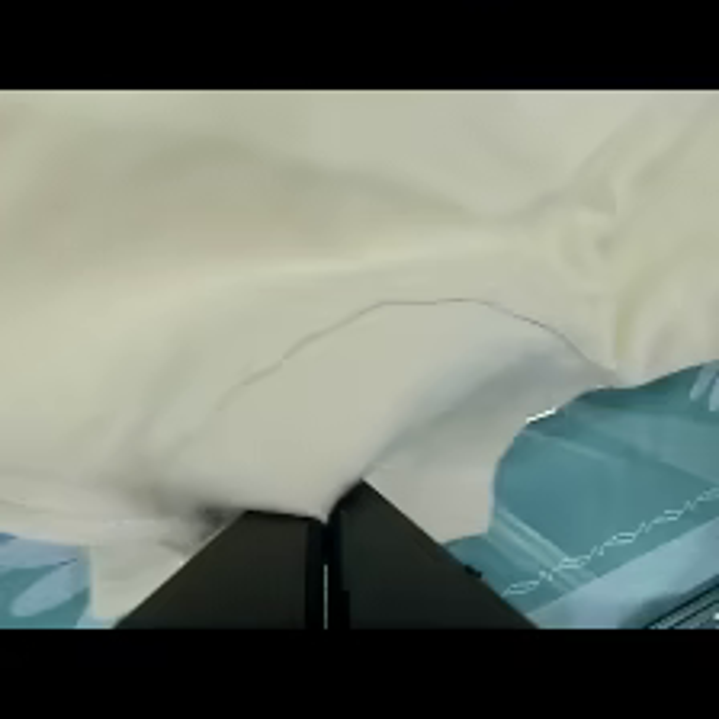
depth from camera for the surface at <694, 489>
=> Roughly 16.5 in.
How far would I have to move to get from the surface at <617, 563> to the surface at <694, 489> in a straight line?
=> Roughly 2.4 in.
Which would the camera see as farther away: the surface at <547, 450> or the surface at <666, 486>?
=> The surface at <666, 486>.
